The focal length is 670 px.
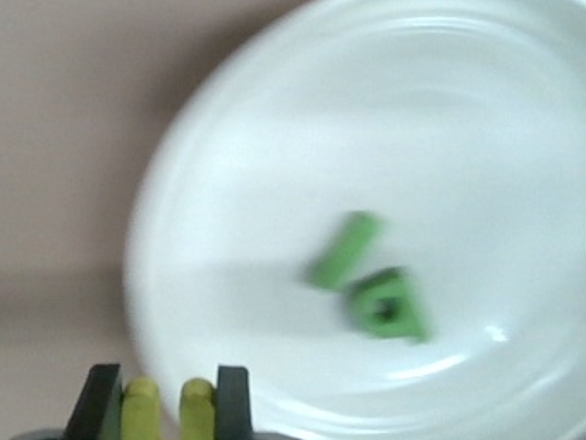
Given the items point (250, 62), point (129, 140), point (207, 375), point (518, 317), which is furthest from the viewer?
point (518, 317)

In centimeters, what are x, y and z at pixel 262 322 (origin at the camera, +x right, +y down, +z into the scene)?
(-1.2, 3.7, 24.8)

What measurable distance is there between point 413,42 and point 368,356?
121mm

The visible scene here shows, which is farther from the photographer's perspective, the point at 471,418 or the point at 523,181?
the point at 471,418

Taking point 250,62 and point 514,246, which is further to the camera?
point 514,246

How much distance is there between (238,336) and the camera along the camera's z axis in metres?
0.25

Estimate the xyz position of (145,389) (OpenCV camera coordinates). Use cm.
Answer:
(-3.4, 3.8, 15.1)

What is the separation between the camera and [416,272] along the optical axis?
10.08 inches

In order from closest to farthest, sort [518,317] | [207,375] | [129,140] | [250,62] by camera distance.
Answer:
1. [250,62]
2. [129,140]
3. [207,375]
4. [518,317]

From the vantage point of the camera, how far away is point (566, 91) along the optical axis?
23.4 cm

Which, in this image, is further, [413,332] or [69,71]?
[413,332]

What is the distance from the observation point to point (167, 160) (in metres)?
0.20

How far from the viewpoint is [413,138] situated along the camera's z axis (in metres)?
0.23

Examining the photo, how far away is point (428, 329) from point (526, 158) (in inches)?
2.90

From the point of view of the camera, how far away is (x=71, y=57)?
0.20 m

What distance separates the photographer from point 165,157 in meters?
0.20

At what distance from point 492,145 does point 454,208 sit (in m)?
0.03

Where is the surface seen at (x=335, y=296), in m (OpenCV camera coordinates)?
(0.015, 0.028, 0.252)

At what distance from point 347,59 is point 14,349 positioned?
15.8 cm

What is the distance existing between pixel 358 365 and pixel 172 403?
7.6 centimetres

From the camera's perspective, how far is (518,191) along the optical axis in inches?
9.87

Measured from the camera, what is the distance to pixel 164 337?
0.23m

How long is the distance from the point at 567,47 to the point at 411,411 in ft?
0.49
